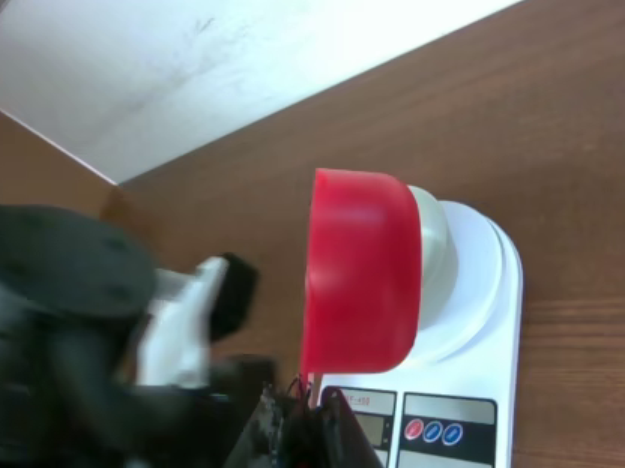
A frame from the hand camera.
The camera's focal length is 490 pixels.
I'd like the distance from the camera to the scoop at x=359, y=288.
9.4 centimeters
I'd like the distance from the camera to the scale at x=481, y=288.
34.2 centimeters
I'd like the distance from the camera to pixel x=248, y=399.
20.9 centimeters
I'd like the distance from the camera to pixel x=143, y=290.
15.2 centimeters
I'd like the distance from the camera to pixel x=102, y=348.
13.8 centimeters
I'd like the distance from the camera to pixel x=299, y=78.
72.7 centimeters
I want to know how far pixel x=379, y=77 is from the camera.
65.1 centimeters
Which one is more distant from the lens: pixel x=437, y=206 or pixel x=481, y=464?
pixel x=437, y=206
